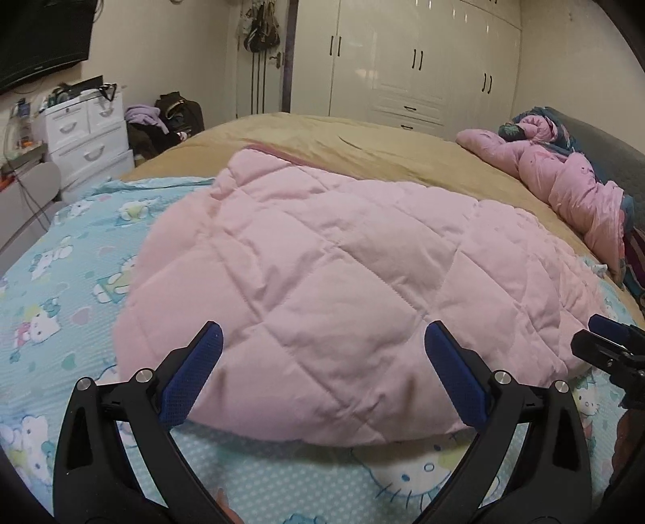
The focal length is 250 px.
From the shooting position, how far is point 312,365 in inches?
5.05

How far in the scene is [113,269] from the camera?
24.3 centimetres

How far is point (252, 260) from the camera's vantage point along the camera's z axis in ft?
0.55

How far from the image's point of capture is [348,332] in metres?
0.14

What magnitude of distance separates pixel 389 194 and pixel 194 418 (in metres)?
0.25

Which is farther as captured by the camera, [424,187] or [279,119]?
[279,119]

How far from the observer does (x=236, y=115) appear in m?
2.77

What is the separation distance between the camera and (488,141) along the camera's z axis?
3.574ft

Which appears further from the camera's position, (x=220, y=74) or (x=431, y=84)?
(x=220, y=74)

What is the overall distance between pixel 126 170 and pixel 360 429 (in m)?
1.62

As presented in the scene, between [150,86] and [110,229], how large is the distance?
1990 mm

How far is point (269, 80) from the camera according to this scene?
7.457ft

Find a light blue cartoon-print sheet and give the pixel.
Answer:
(73, 290)

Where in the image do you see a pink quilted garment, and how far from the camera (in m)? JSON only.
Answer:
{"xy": [347, 282], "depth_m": 0.161}

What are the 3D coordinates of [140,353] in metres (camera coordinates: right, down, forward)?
(-0.120, 0.063, 0.122)

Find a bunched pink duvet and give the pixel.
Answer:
(573, 181)

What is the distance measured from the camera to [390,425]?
0.12 metres

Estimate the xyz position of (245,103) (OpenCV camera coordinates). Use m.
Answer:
(-0.975, -1.948, 2.612)

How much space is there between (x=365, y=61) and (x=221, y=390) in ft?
8.63

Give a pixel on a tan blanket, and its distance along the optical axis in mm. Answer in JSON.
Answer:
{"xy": [363, 141], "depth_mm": 900}

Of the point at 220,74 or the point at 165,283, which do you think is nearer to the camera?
the point at 165,283
